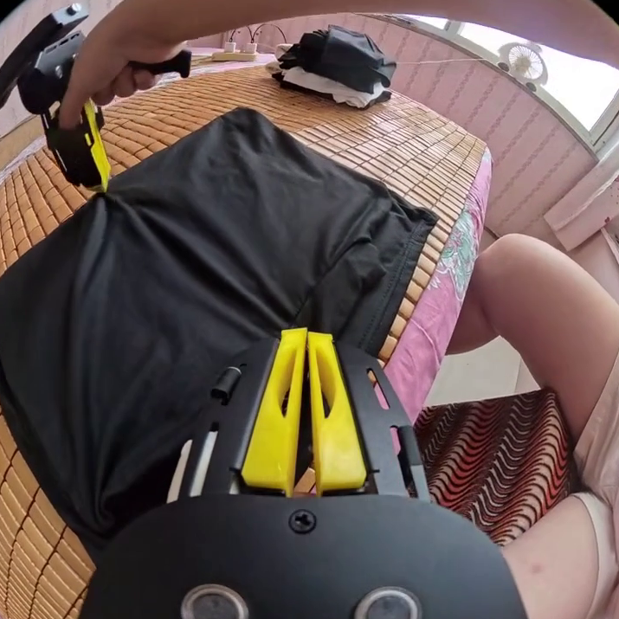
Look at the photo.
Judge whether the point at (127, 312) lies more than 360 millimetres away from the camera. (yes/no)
No.
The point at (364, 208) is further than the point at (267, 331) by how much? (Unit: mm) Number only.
84
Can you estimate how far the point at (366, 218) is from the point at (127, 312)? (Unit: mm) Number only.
250
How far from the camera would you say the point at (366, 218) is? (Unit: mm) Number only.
260
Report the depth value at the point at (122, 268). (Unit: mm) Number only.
174
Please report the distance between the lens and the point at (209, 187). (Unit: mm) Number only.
234
